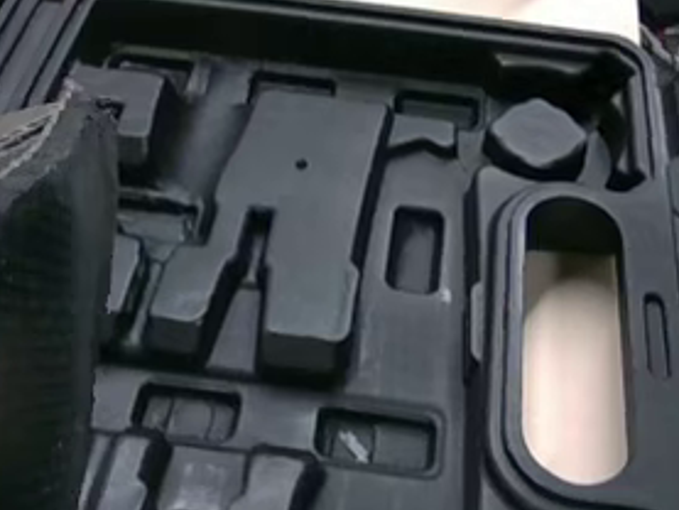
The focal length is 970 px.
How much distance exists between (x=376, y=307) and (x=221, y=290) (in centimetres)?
4.2

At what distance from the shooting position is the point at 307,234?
262mm

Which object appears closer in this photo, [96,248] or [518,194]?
[96,248]

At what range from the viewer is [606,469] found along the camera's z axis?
0.760ft

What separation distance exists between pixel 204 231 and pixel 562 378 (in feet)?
0.34

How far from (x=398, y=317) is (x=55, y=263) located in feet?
0.62

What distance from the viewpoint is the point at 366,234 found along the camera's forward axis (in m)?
0.27

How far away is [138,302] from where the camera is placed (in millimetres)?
254

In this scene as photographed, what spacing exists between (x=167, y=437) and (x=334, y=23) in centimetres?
13.8

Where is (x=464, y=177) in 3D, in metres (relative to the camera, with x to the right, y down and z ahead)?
(0.038, -0.023, 0.290)

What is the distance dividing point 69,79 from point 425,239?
0.12 metres

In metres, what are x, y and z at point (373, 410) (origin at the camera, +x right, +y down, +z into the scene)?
(0.009, 0.039, 0.245)

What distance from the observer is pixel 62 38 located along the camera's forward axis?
29.3cm

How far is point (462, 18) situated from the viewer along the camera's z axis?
30.1cm

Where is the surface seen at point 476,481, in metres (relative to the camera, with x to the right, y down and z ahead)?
(0.032, 0.052, 0.223)

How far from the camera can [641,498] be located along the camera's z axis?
0.683 feet

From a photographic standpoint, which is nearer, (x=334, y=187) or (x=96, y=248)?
(x=96, y=248)

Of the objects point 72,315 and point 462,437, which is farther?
point 462,437

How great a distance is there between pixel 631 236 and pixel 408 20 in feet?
0.33

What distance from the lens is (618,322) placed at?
0.881 feet

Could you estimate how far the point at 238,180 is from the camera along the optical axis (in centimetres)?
27.1
